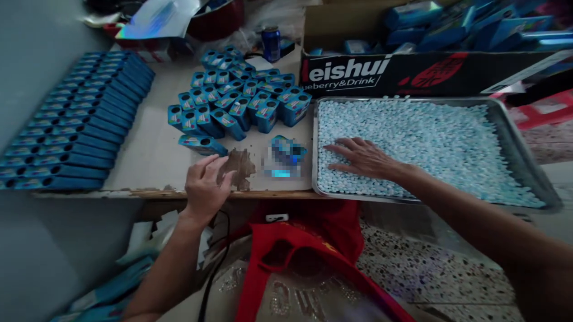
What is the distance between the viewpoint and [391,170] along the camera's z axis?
31.1cm

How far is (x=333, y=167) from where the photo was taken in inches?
14.42

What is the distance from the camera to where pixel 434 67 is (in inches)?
14.01

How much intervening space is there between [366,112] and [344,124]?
80 millimetres

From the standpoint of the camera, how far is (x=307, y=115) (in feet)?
1.514

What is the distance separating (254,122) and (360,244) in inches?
21.79

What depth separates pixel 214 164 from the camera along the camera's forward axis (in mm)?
259

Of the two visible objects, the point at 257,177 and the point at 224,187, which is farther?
the point at 257,177

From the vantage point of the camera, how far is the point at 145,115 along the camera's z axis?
0.445 metres

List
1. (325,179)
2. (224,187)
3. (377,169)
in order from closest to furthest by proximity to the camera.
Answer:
(224,187) < (377,169) < (325,179)

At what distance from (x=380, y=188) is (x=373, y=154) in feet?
0.348

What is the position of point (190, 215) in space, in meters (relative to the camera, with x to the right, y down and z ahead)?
(-0.176, 0.132, 0.247)

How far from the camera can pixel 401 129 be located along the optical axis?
438 mm

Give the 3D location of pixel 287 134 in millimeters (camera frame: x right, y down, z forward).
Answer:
(0, -106, 438)

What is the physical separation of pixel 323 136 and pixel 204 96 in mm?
355

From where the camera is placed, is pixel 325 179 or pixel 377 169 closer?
pixel 377 169

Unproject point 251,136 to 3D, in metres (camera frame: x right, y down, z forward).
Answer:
(-0.107, -0.098, 0.431)

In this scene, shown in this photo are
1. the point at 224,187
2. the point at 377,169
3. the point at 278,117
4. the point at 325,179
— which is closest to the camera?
the point at 224,187

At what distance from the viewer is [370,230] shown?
1010 millimetres

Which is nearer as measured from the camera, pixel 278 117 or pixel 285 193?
pixel 285 193

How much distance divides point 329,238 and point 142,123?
28.24 inches

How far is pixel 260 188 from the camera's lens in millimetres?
372

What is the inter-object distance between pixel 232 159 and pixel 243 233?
0.807 ft
